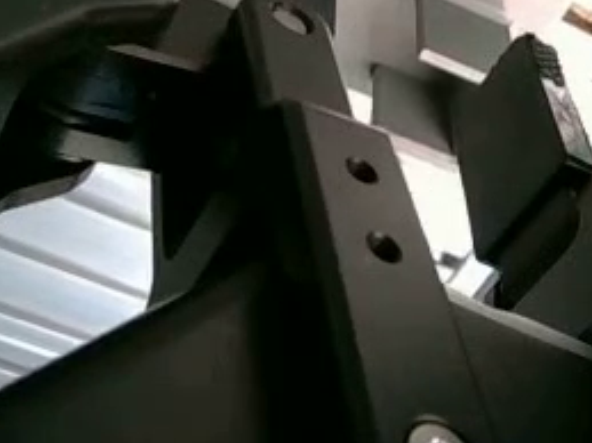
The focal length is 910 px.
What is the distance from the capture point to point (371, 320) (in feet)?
0.25

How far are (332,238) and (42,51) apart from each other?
0.127ft

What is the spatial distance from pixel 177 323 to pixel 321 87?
0.133 feet

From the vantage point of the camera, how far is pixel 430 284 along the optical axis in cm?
8.5

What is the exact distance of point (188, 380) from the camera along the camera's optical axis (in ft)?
0.24

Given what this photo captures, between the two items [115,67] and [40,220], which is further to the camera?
[40,220]

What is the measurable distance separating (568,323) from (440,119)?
7.59 inches

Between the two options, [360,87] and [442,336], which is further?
[360,87]

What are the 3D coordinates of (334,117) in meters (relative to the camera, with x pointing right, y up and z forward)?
(0.004, 0.011, 0.099)

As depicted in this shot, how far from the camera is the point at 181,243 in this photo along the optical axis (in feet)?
0.38

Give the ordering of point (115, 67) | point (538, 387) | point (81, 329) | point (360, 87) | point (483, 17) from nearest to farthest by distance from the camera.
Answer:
point (538, 387) < point (115, 67) < point (483, 17) < point (360, 87) < point (81, 329)

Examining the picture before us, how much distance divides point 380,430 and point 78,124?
64mm

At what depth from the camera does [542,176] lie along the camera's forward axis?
13.7 cm

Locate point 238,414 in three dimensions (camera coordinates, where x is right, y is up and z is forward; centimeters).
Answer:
(-0.4, -1.5, 7.4)

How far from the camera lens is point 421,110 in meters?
0.30

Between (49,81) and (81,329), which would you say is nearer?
(49,81)

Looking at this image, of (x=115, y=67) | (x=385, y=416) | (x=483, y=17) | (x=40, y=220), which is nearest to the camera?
(x=385, y=416)

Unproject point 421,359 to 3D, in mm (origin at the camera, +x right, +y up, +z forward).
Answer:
(11, -11, 76)

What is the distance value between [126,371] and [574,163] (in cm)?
8.6

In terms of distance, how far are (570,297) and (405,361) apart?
49 millimetres

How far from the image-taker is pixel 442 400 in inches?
2.90

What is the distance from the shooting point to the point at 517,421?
8.5 cm

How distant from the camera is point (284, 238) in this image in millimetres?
89
